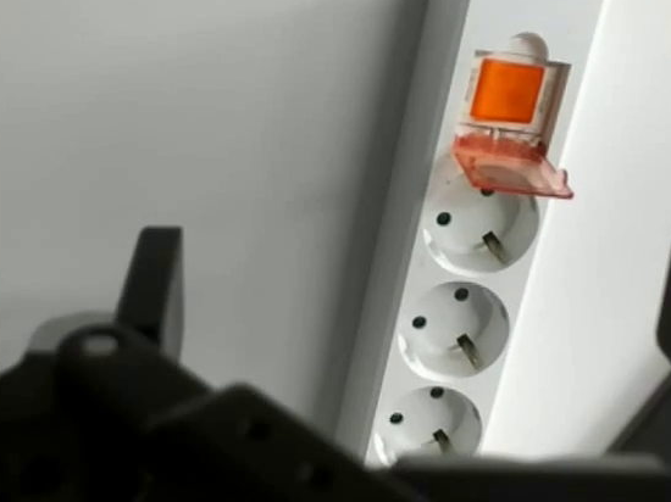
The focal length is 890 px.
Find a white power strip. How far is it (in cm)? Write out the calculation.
Location: (458, 241)
Endpoints: (385, 203), (541, 236)
Span in the image = √((541 - 385)² + (236 - 203)²) = 159 px
Physical span ≈ 5.6 cm
Depth = focal length × physical span / span in the image = 890 × 5.6 / 159 = 31.3 cm
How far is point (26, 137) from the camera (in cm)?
32.4
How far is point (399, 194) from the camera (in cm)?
32.9
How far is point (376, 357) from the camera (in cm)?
33.7
